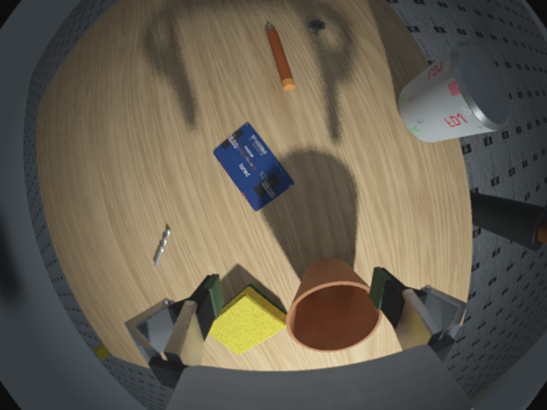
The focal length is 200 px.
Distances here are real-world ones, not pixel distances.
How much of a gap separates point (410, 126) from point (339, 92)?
0.086 m

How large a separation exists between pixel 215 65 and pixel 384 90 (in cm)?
20.3

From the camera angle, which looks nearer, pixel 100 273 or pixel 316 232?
pixel 316 232

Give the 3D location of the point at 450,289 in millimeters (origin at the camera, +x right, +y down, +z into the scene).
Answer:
(264, 127, 199)

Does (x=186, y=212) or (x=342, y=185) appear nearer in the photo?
(x=342, y=185)

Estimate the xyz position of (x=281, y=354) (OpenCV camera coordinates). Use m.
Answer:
(0.013, 0.235, 0.256)

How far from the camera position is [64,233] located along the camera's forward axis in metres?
0.313

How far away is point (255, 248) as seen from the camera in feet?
0.757

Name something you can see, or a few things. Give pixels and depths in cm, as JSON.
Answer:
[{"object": "marker", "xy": [280, 59], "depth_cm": 17.9}, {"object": "sponge", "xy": [248, 320], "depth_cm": 22.0}, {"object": "card", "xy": [253, 167], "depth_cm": 21.5}, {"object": "cup", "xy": [332, 308], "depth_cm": 21.0}, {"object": "nut", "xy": [316, 24], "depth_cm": 17.1}, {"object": "can", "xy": [453, 98], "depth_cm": 9.0}]

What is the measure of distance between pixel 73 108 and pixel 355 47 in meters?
0.552

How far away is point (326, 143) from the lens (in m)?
0.200

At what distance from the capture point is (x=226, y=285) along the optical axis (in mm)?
246

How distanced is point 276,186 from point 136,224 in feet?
0.721

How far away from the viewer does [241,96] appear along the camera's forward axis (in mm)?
205

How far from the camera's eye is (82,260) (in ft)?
1.013

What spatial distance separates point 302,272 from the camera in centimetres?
22.7

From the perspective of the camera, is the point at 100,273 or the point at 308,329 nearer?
the point at 308,329

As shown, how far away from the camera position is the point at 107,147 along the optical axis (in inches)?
9.68
